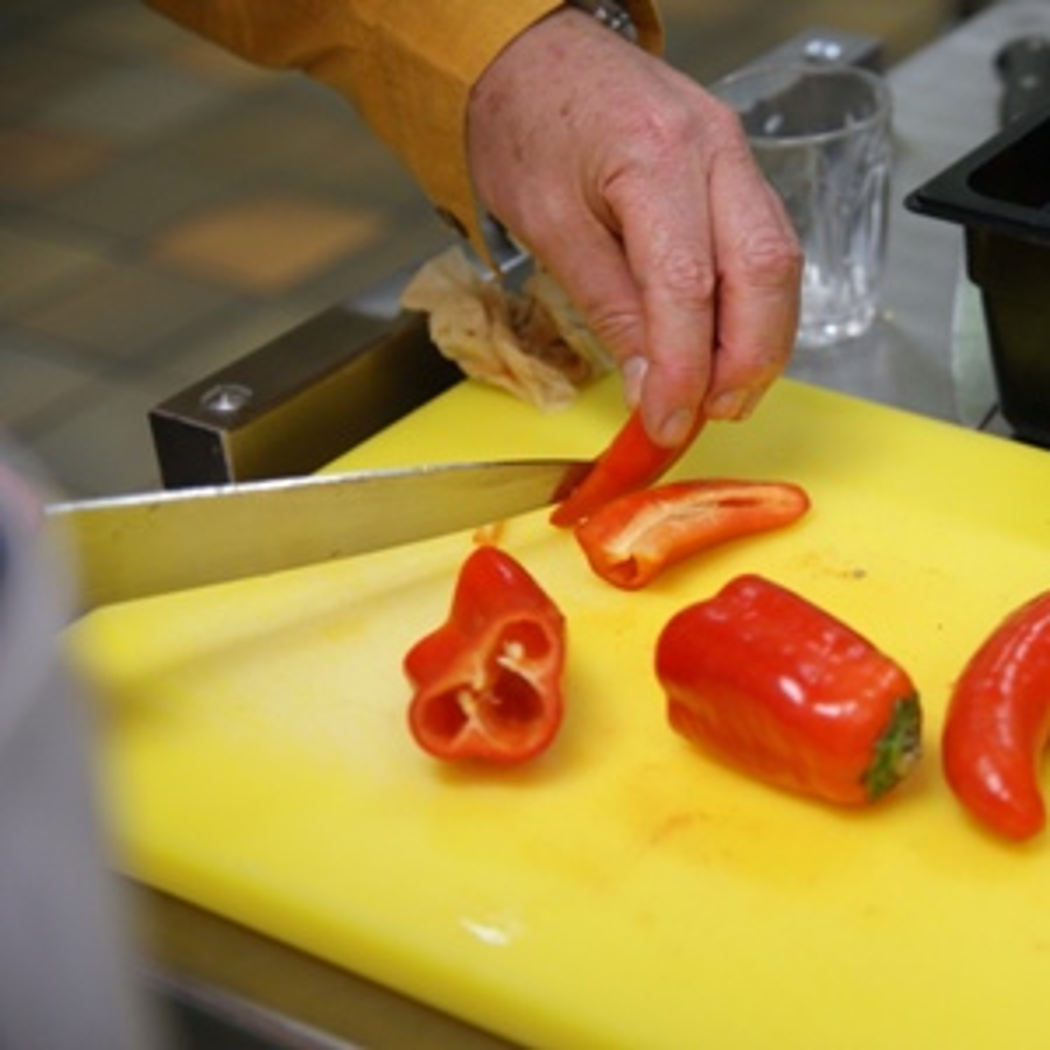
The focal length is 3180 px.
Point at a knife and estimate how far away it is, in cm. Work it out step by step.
Pixel: (285, 523)
Endpoints: (61, 551), (586, 467)
Apparent size = √((586 - 61)² + (551 - 467)²) = 532 px
Physical size ≈ 16.2 cm
Distance = focal length · physical size / apparent size = 3180 · 16.2 / 532 = 96.8 cm
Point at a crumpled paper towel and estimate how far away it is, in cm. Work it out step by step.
Pixel: (509, 330)
Endpoints: (414, 278), (596, 376)
Apparent size = √((596 - 414)² + (376 - 278)²) = 207 px
Physical size ≈ 7.1 cm
Distance = focal length · physical size / apparent size = 3180 · 7.1 / 207 = 109.1 cm
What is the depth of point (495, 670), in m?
0.925
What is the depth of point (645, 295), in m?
0.997
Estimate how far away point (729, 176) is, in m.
1.014
